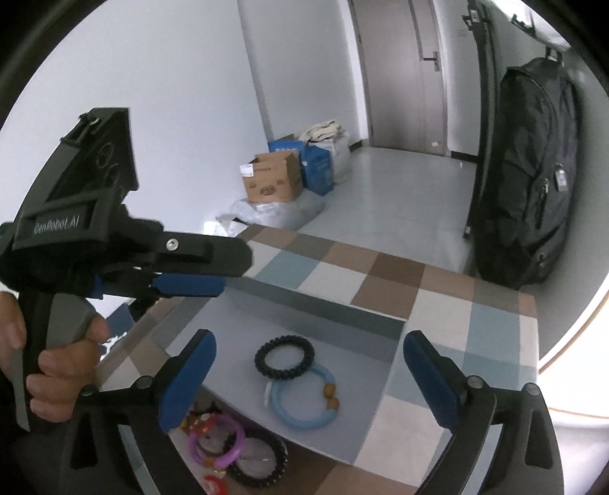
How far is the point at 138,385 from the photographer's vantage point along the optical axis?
0.06m

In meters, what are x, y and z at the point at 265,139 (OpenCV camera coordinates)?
(-0.265, -0.733, 1.221)

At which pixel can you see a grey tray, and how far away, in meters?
(327, 308), 0.174 meters

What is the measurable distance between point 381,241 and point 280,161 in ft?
1.94

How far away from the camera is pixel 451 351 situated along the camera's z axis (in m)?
0.17

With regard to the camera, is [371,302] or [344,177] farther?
[344,177]

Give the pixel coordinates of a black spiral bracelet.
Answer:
(285, 356)

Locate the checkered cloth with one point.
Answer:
[438,305]

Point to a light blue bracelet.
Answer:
(302, 403)

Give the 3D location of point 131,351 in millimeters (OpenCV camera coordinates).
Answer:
(-226, 109, 218)

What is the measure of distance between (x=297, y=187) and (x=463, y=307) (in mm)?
1062

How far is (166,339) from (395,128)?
2.53m

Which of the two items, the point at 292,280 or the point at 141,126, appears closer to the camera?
the point at 292,280

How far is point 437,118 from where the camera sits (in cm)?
166.8

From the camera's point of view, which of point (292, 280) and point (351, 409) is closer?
point (351, 409)

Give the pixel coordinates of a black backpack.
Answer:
(533, 171)

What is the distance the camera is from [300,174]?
1.18 meters

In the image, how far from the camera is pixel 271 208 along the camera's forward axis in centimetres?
111.1

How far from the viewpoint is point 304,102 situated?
1402 millimetres

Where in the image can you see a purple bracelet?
(216, 446)

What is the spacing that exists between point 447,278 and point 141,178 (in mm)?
1071

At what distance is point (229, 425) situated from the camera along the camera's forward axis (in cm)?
14.6

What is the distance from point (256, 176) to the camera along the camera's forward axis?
3.561ft
